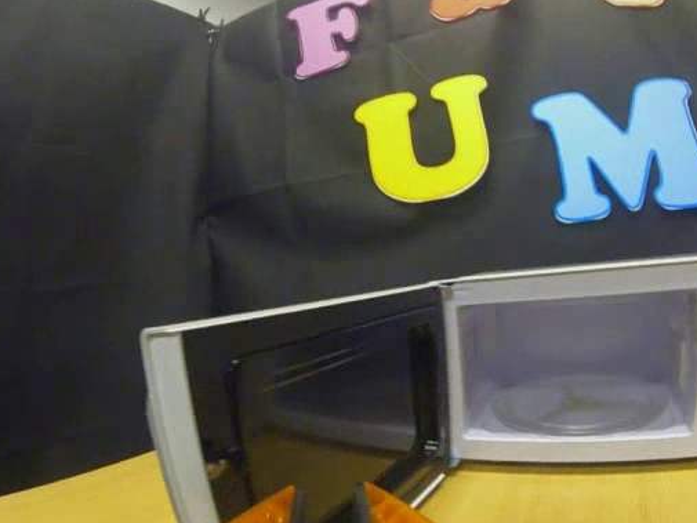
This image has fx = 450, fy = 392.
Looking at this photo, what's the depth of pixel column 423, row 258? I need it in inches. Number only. 35.9
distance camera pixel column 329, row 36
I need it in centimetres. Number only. 113.1
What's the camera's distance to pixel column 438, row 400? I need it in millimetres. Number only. 412
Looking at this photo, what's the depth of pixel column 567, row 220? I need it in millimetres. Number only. 766
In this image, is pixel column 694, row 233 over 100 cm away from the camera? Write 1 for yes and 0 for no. 0
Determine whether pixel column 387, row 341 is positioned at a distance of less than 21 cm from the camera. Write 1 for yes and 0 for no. 0
